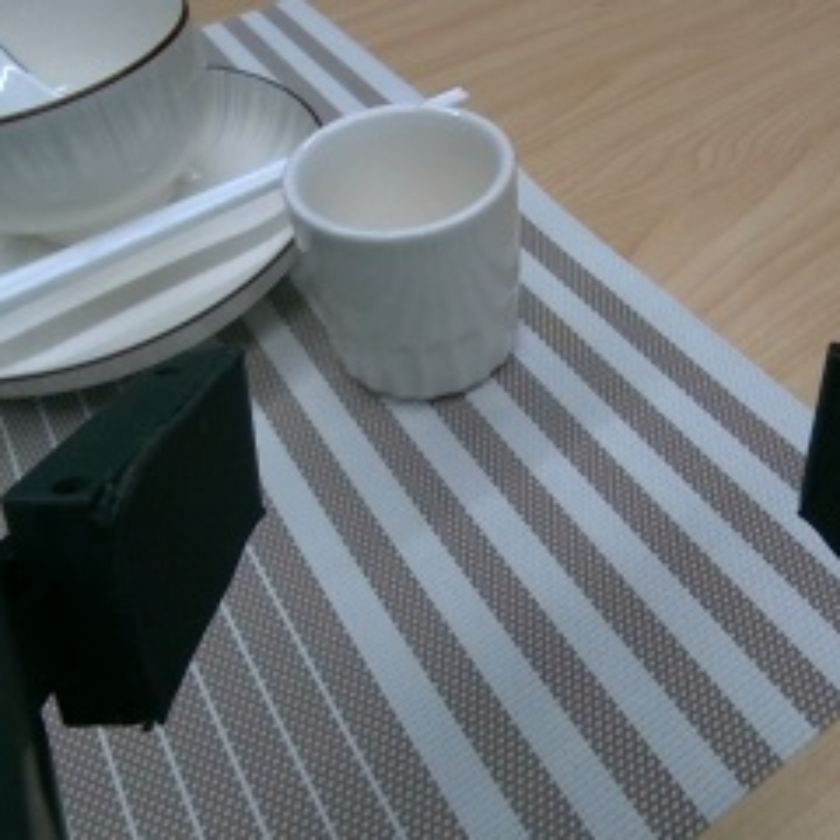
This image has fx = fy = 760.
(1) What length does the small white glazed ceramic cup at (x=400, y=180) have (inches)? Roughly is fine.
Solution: 3 inches.
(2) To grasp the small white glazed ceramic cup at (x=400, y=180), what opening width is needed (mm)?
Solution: 59 millimeters.
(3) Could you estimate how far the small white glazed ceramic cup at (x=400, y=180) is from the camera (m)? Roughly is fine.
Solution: 0.24 meters.
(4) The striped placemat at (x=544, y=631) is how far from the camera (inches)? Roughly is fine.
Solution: 8 inches.
